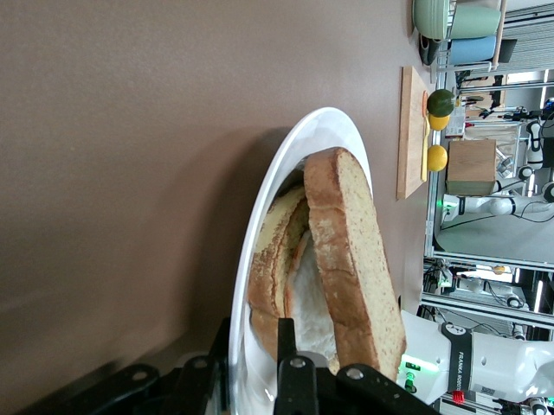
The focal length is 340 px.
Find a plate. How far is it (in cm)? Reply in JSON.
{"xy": [325, 129], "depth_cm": 20.0}
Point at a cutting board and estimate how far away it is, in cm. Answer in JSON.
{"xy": [412, 144], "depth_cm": 66.0}
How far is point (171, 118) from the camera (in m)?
0.131
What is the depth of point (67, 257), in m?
0.099
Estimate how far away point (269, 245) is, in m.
0.173
